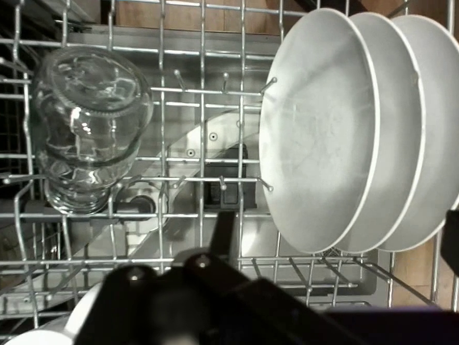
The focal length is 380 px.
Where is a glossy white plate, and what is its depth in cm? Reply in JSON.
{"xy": [394, 61], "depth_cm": 26.0}
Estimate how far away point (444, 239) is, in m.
0.16
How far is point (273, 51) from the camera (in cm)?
78.4
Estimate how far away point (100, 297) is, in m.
0.10
